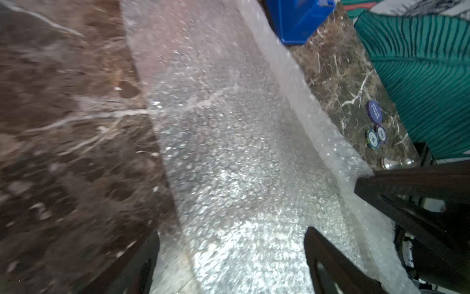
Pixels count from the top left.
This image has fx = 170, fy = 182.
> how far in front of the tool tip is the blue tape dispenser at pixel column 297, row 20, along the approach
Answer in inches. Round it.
approx. 8 inches
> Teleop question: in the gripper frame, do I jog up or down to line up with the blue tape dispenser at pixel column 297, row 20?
up
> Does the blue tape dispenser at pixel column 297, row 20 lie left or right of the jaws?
right
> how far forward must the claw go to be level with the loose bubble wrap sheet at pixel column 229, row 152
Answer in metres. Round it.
approx. 0.10 metres
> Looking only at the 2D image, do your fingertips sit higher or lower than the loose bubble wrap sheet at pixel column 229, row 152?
lower
